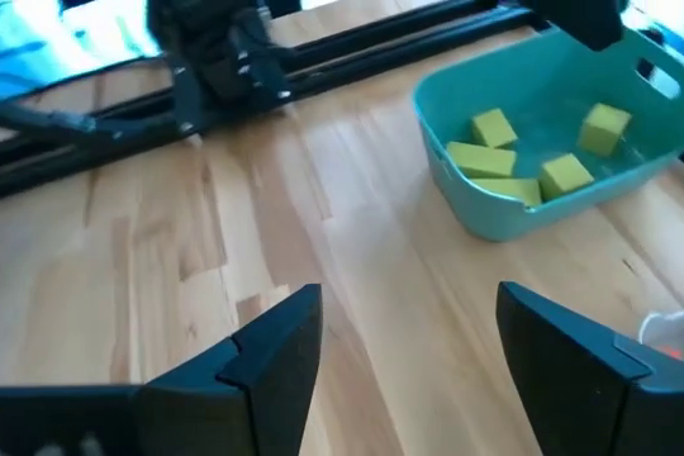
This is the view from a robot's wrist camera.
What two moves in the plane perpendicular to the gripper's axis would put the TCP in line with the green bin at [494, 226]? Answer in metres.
0.080 m to the right, 0.052 m down
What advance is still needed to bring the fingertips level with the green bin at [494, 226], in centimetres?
about 19.8 cm
